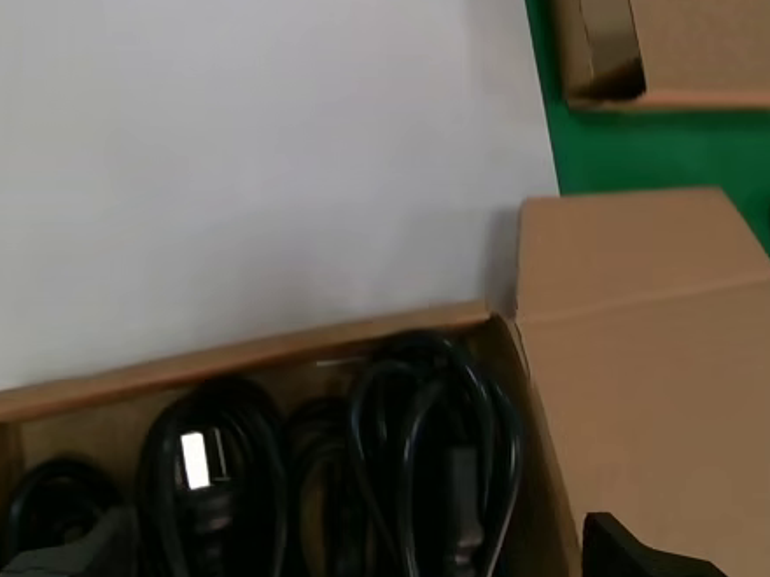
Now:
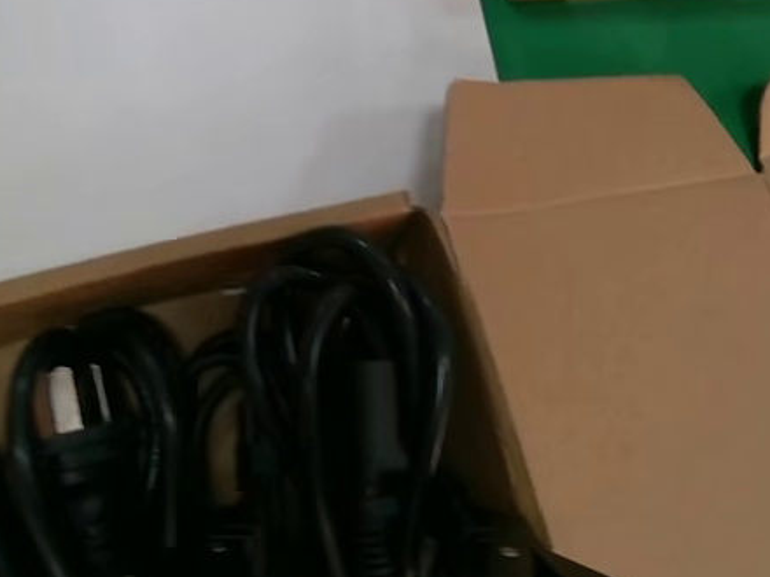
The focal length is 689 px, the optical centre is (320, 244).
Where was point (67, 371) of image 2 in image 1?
[199, 436]
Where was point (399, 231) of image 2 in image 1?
[476, 329]
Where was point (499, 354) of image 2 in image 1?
[558, 443]
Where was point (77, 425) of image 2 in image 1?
[206, 483]
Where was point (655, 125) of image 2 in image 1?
[694, 234]
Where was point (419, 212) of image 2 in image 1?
[496, 317]
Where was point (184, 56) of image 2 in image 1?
[287, 151]
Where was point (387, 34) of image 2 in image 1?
[463, 138]
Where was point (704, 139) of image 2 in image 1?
[736, 246]
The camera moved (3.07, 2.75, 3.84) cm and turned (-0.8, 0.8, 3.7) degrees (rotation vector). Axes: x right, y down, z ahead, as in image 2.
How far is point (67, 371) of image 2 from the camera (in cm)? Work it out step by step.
Same point in image 1: (199, 436)
Lens distortion: small
Corrected for the turn = (199, 436) rotated by (0.8, -0.8, -3.7) degrees = (202, 434)
Disparity in x = 202 - 67 = 135 px
Pixels from centre = 202 - 320 = -118 px
Depth = (focal length · move right - pixels from centre · move ahead) / disparity = (689 · 3.07 - (-118) · 3.84) / 135 = (2115.23 - (-453.12)) / 135 = 2568.35 / 135 = 19.0 cm
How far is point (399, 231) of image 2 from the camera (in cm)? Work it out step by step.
Same point in image 1: (476, 329)
Lens distortion: small
Corrected for the turn = (476, 329) rotated by (0.8, -0.8, -3.7) degrees = (471, 309)
Disparity in y = 309 - 231 = 78 px
Pixels from centre = 309 - 244 = 65 px
Depth = (focal length · move down - pixels from centre · move ahead) / disparity = (689 · 2.75 - 65 · 3.84) / 78 = (1894.75 - 249.6) / 78 = 1645.15 / 78 = 21.1 cm
